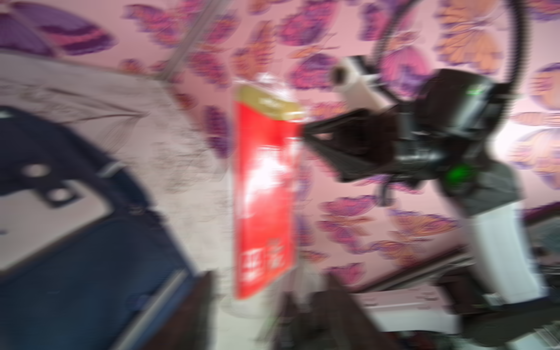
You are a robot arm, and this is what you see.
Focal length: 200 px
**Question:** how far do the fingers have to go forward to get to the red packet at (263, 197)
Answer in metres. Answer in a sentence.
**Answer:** Along where the gripper points, the separation between its tips and the red packet at (263, 197) is 0.087 m.

